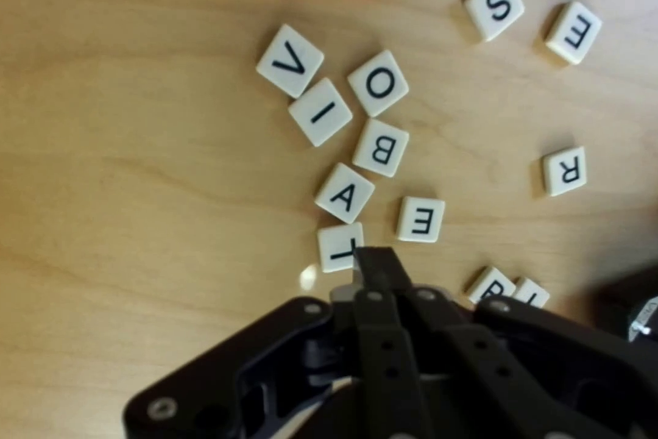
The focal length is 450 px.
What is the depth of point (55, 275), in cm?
16.3
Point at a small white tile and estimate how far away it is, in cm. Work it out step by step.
Position in the image: (379, 83)
Opposite edges: (358, 98), (400, 70)
Apparent size = sqrt((400 - 358)**2 + (98 - 70)**2) = 50 px
Real size ~ 1.9 cm
Distance from the camera = focal length * real size / apparent size = 450 * 1.9 / 50 = 17.1 cm
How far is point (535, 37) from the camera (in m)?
0.182
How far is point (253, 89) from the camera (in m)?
0.161
